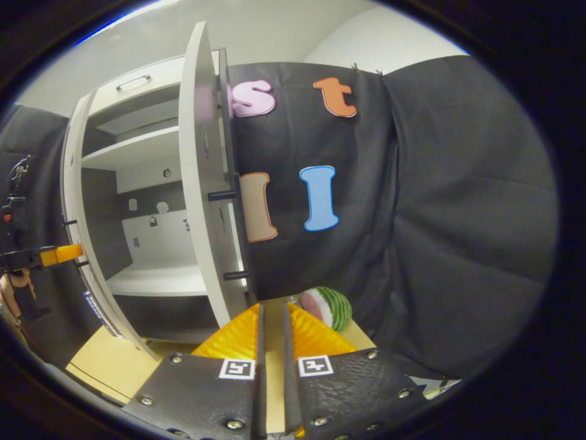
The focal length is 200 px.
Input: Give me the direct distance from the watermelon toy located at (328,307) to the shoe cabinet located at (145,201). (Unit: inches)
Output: 30.3 in.
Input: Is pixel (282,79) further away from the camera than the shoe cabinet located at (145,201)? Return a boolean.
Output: True
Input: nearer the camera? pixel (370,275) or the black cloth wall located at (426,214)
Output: The black cloth wall located at (426,214).
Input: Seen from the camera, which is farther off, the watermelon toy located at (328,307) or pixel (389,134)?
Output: Pixel (389,134).
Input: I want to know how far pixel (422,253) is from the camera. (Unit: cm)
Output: 68.7 cm.
